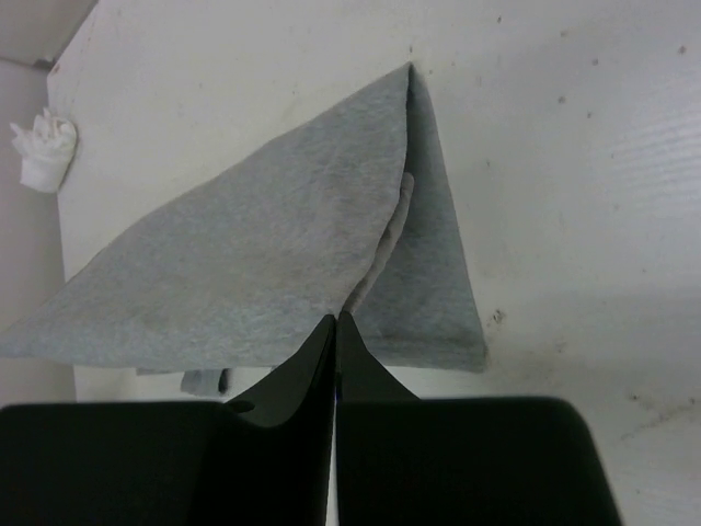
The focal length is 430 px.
Tell me the distance between the camera and point (576, 199). Use centimetres. No need to be exact. Digits only.
=> 20
Tell me the distance between the camera and point (240, 29). Use centimetres. No need to be exact. Digits only.
=> 36
Tell me the distance between the camera and point (424, 261). Use centimetres. No need to be exact. Digits only.
=> 24
Tell me the distance between the camera and point (632, 47). Use centimetres. No need to be exact. Digits only.
=> 18
Tell me the distance between the camera and point (653, 148). Use centimetres. No need to be exact. Digits only.
=> 18
